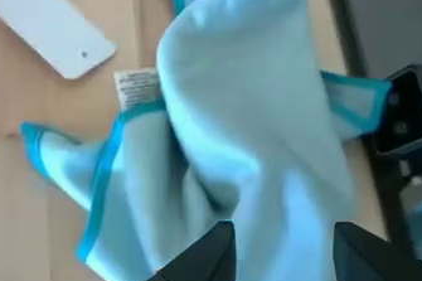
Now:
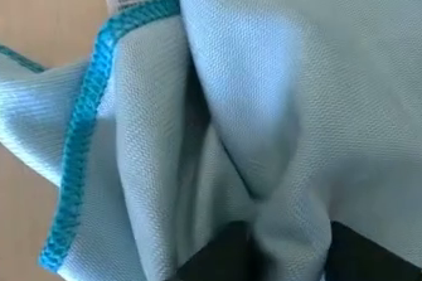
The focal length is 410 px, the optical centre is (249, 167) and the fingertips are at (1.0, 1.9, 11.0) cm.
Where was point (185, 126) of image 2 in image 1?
[171, 169]
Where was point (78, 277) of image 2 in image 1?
[99, 266]
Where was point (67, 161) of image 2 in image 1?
[94, 195]
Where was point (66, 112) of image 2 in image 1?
[94, 167]
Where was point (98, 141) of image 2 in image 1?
[118, 180]
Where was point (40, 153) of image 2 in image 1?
[79, 190]
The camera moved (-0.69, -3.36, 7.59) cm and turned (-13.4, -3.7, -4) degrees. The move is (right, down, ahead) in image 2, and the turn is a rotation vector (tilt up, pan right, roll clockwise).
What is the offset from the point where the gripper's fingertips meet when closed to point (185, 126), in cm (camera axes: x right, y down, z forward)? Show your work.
In image 1: (171, 169)
Lens distortion: small
With the camera's turn undone = (171, 169) rotated by (13.4, 3.7, 4) degrees = (200, 67)
Parallax in y = 67 − 126 = -59 px
Pixels from centre = 67 − 167 = -100 px
Depth = (focal length × move down − pixels from centre × move ahead) / parallax = (410 × (-3.36) − (-100) × 7.59) / (-59) = (-1377.6 − (-759)) / (-59) = -618.6 / (-59) = 10.5 cm
Right of the camera = (x − centre x) × depth / focal length = (185 − 249) × 10.5 / 410 = -1.6 cm
Down from the camera = (y − centre y) × depth / focal length = (126 − 167) × 10.5 / 410 = -1.1 cm
Offset = (right, down, depth) − fingertips = (-1.6, -1.1, 10.5) − (1.0, 1.9, 11.0) = (-2.6, -3.0, -0.5) cm
Would the fingertips close on that exact spot? no
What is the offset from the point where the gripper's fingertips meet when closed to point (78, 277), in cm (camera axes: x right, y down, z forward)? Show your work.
In image 1: (99, 266)
Lens distortion: small
With the camera's turn undone = (99, 266) rotated by (13.4, 3.7, 4) degrees = (129, 158)
Parallax in y = 158 − 277 = -119 px
Pixels from centre = 158 − 167 = -9 px
Depth = (focal length × move down − pixels from centre × move ahead) / parallax = (410 × (-3.36) − (-9) × 7.59) / (-119) = (-1377.6 − (-68.31)) / (-119) = -1309.29 / (-119) = 11.0 cm
Right of the camera = (x − centre x) × depth / focal length = (78 − 249) × 11.0 / 410 = -4.6 cm
Down from the camera = (y − centre y) × depth / focal length = (277 − 167) × 11.0 / 410 = 3.0 cm
Offset = (right, down, depth) − fingertips = (-4.6, 3.0, 11.0) − (1.0, 1.9, 11.0) = (-5.6, 1.1, 0.0) cm
Would the fingertips close on that exact spot? no
